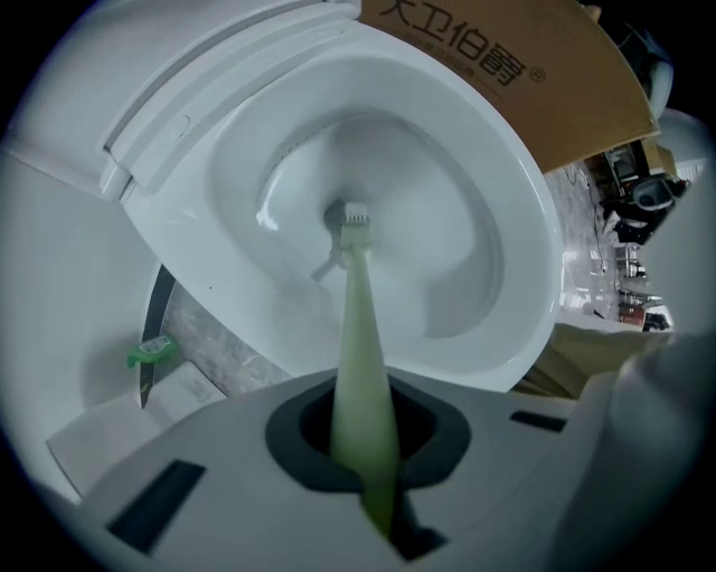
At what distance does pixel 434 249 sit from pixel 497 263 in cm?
10.6

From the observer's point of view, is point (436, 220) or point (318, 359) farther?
point (436, 220)

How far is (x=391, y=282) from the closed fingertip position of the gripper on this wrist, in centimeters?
21.2

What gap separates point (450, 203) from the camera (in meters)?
0.248

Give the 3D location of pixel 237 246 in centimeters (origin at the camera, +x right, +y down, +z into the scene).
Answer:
(-8.2, -2.6, 9.8)

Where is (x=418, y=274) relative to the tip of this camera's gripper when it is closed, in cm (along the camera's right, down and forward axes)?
(9.8, -7.3, 18.2)

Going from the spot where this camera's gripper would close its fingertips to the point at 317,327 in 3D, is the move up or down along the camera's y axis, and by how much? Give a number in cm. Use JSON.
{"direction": "up", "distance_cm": 2.5}

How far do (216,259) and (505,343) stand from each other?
0.922 ft

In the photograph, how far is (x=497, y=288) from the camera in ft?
0.674

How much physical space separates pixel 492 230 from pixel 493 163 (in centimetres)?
9.9

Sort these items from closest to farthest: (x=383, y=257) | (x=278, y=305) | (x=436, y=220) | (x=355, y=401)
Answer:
(x=355, y=401), (x=278, y=305), (x=436, y=220), (x=383, y=257)

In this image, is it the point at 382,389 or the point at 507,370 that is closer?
the point at 382,389

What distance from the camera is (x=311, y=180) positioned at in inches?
9.82

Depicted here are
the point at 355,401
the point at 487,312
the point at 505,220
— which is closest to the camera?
the point at 355,401

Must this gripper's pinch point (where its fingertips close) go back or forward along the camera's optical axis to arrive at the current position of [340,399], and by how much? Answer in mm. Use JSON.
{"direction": "back", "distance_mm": 37}

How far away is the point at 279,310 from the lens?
0.102 meters

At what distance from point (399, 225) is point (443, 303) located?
0.162m

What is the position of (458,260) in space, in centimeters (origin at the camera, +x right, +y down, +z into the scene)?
(17.1, -4.2, 26.8)

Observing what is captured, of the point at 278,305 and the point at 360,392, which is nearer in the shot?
the point at 360,392

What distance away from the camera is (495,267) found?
21.6cm

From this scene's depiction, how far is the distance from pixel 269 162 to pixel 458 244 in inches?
12.15

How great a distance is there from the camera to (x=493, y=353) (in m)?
0.149

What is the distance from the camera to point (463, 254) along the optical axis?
0.862 feet

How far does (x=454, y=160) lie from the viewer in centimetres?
18.1

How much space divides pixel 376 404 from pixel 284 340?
6.9 centimetres

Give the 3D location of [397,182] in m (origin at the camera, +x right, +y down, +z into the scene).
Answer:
(0.068, -0.184, 0.272)

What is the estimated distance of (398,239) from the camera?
1.010ft
